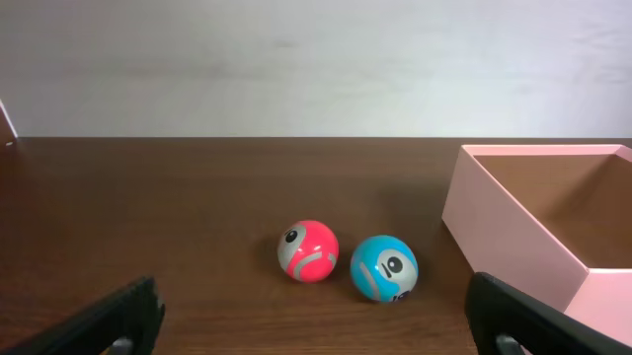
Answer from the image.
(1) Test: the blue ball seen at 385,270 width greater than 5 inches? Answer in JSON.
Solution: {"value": false}
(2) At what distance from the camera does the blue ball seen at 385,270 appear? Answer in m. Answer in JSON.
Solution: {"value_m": 0.266}
